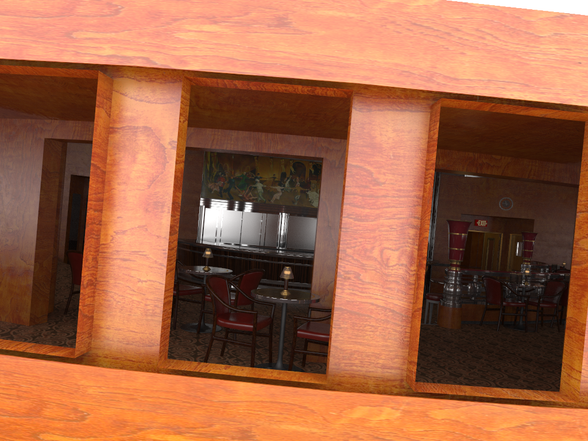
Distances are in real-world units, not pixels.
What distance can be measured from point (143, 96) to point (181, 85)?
209 mm

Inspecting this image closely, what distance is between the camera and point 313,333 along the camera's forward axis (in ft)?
14.4

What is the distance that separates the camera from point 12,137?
565cm

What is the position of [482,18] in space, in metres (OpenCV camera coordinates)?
(0.90, -0.99, 2.42)

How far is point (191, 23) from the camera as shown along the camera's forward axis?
7.98 feet

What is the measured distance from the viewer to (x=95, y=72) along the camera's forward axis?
257 cm

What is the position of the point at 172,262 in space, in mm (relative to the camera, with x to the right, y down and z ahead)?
(-621, 177, 2605)

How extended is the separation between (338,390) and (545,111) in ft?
5.78

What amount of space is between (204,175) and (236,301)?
8985 millimetres

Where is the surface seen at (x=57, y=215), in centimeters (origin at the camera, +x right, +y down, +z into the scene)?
(-291, -15, 625)

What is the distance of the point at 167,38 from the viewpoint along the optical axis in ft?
8.00

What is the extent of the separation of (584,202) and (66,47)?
2722mm

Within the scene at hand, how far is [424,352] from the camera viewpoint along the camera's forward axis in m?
5.95

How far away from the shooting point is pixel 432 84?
242 cm

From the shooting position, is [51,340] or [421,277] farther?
[51,340]

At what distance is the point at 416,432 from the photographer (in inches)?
96.1

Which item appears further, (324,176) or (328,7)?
(324,176)

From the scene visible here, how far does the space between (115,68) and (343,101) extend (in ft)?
5.04

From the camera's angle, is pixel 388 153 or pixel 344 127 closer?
pixel 388 153

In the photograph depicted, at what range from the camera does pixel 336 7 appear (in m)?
2.40

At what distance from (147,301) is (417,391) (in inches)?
58.6

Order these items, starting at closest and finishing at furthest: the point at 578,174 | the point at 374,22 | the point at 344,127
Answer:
the point at 374,22 → the point at 344,127 → the point at 578,174

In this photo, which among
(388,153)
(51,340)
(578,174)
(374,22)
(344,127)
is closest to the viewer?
(374,22)
